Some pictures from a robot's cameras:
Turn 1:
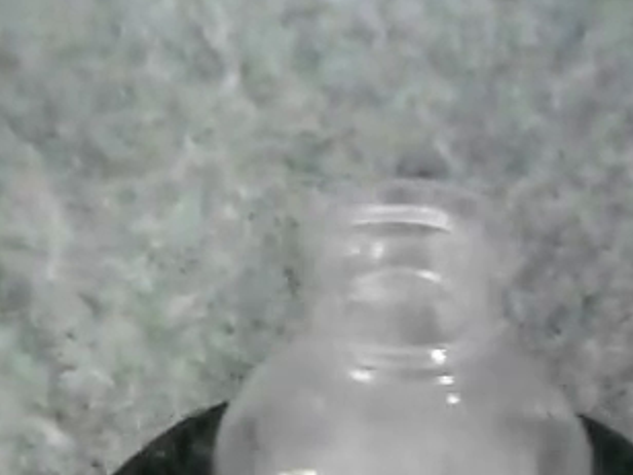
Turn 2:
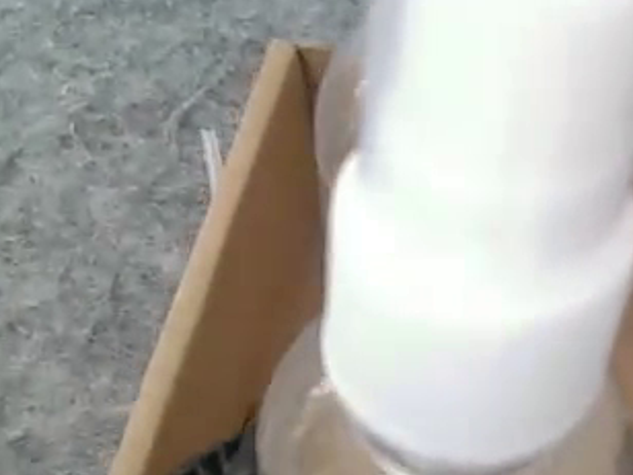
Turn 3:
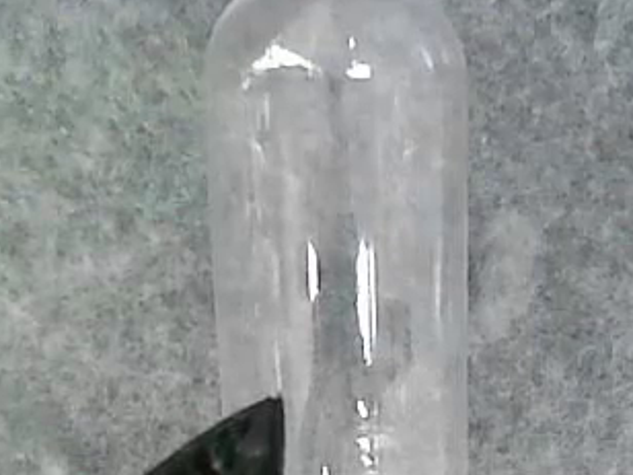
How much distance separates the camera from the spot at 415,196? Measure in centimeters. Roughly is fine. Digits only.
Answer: 17
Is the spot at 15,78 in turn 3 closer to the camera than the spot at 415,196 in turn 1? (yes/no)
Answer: no
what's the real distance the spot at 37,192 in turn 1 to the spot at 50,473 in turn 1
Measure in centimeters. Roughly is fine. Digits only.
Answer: 4
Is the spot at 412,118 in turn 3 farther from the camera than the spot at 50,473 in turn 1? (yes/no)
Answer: yes
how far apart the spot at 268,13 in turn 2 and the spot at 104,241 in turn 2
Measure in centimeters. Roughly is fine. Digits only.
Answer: 8
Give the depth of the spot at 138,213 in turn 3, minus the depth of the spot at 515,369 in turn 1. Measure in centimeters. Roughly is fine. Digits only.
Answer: 6
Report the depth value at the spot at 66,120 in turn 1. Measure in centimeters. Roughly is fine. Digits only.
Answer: 11
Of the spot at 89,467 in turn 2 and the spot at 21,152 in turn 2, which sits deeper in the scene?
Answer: spot at 21,152 in turn 2
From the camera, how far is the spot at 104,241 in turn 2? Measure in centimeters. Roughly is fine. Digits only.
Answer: 23
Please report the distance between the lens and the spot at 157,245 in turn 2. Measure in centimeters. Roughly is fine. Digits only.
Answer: 23
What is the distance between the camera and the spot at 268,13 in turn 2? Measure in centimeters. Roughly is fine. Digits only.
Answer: 25
